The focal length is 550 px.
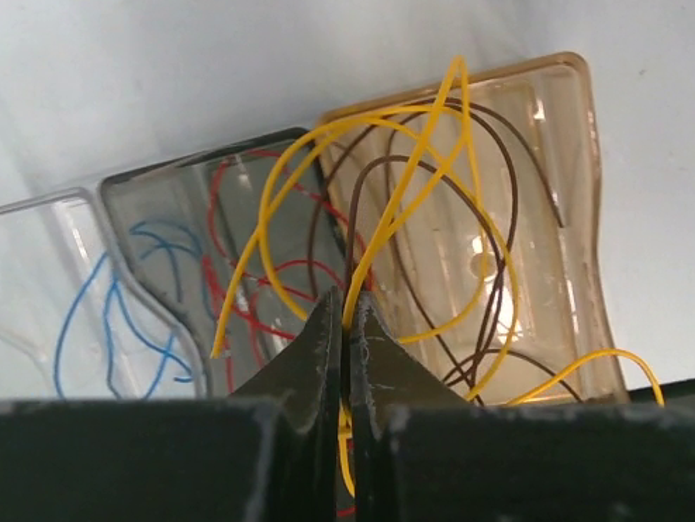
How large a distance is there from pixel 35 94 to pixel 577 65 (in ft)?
0.778

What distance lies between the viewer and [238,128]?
0.239 metres

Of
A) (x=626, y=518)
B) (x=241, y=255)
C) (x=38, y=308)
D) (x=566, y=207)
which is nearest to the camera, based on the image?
(x=626, y=518)

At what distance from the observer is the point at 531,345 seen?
0.799 feet

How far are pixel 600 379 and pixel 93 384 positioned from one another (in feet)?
0.838

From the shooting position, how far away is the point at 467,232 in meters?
0.233

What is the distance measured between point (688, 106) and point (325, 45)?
142 mm

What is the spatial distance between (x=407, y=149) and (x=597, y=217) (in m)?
0.083

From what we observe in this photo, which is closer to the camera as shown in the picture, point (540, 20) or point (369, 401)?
point (369, 401)

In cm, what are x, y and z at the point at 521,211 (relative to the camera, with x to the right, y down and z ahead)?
(7.2, -2.1, 22.7)

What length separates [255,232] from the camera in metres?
0.245

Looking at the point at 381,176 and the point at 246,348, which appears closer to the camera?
the point at 381,176

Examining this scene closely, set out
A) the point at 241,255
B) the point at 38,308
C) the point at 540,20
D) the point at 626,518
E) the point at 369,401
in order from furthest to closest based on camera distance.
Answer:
the point at 38,308
the point at 241,255
the point at 540,20
the point at 369,401
the point at 626,518

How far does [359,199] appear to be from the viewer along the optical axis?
0.774 ft

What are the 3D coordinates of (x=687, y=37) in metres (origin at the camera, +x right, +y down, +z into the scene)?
(0.125, -0.082, 0.196)

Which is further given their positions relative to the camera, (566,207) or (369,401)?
(566,207)

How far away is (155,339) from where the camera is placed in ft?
0.922

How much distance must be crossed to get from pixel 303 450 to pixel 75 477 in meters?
0.017

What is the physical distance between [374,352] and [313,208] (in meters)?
0.149

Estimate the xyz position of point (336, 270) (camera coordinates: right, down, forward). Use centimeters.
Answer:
(-0.5, 0.4, 25.0)

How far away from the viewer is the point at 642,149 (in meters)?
0.211

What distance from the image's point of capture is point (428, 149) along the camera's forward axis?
0.223 m

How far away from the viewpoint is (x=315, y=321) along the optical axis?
0.122 metres
